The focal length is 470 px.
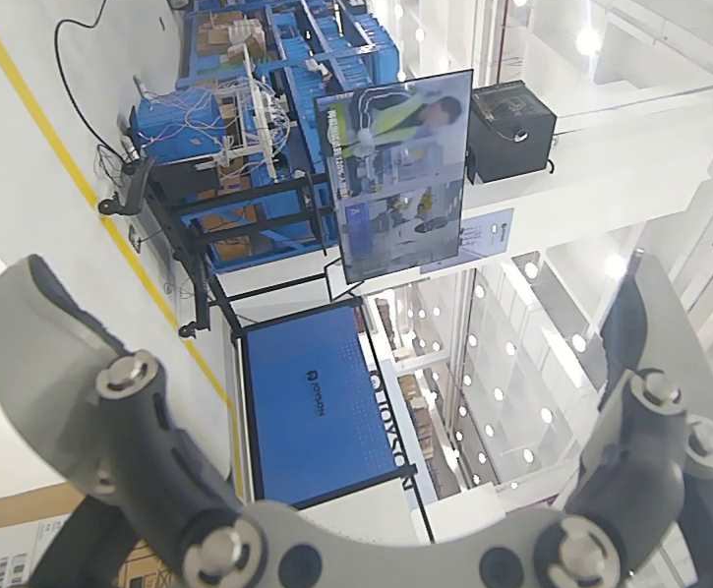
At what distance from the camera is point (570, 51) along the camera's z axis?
418.5cm

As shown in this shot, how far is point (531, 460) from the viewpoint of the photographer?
6.30 m

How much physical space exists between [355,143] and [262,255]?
4.617 ft

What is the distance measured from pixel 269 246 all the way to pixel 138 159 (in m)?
1.15

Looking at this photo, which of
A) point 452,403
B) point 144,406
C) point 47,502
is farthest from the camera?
point 452,403

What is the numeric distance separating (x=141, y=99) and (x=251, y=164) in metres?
0.83

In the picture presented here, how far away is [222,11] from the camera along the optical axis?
13.928 feet

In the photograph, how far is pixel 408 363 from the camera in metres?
6.05

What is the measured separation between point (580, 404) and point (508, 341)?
4.039 ft

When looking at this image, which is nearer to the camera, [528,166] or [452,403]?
[528,166]

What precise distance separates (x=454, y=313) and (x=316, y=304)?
99.60 inches

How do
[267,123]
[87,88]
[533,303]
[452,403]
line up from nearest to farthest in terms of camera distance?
[87,88] → [267,123] → [533,303] → [452,403]

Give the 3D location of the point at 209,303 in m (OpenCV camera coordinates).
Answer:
(-0.983, 0.057, 3.302)

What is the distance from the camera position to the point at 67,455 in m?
0.09

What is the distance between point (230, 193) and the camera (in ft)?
9.24

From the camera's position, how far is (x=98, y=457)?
0.09 meters

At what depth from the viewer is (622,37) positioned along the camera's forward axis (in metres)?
3.65

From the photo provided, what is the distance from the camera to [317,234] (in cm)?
325.6

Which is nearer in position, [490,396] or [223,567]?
[223,567]

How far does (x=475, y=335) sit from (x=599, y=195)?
3.17 meters

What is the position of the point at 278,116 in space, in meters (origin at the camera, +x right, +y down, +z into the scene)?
(-0.514, -1.159, 3.030)

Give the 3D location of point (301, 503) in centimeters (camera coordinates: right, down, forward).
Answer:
(-35.5, 136.9, 328.2)

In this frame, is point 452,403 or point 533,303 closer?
point 533,303
